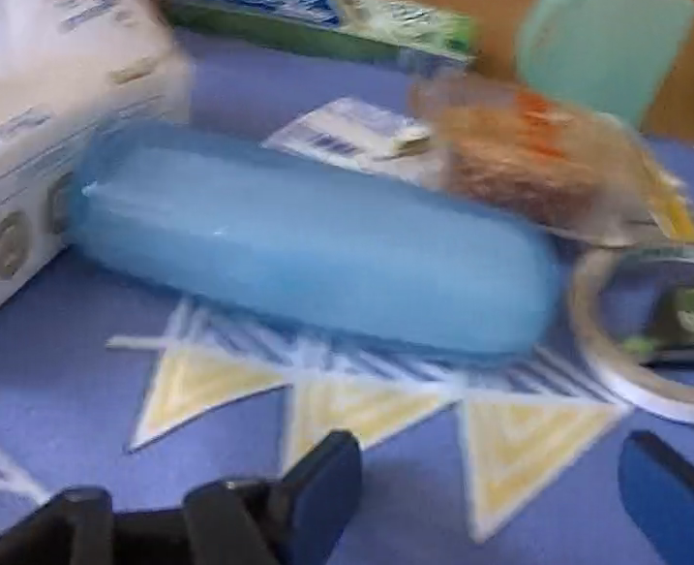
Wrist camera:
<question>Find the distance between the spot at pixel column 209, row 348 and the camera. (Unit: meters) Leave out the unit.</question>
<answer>0.188</answer>
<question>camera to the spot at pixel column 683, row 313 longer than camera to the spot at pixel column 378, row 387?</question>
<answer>yes</answer>
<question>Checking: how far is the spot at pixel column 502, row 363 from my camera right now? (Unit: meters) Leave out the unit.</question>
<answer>0.204</answer>
